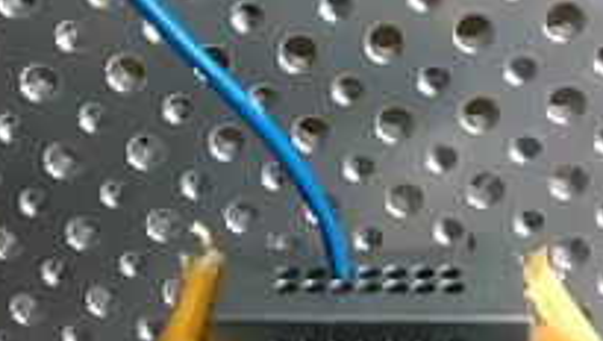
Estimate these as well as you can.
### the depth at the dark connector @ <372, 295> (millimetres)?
Roughly 116 mm from the viewpoint.

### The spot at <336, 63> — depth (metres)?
The depth is 0.203 m.

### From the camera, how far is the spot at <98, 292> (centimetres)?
23.5 cm, roughly.

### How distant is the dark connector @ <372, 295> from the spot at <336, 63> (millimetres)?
Approximately 97 mm.

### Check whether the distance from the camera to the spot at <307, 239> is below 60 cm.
Yes

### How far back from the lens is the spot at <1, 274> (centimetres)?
It's roughly 23.2 cm from the lens.

